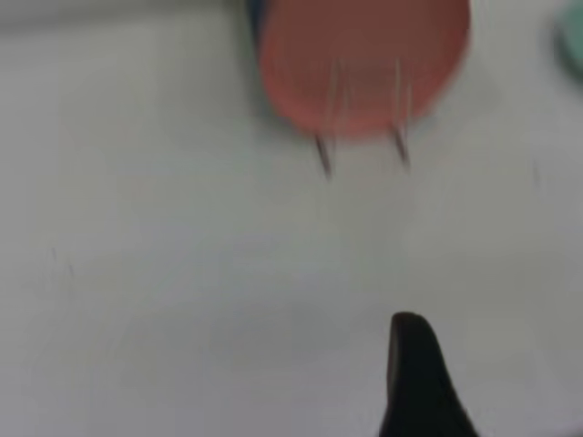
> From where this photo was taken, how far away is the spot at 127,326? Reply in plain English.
47.8cm or so.
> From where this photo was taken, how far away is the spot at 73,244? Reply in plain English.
51.8cm or so.
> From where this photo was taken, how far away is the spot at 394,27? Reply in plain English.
53.9cm or so.
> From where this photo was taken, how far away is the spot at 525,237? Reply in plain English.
52.6cm or so.
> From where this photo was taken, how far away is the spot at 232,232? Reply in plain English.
52.6cm or so.
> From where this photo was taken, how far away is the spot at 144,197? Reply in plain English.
54.5cm or so.
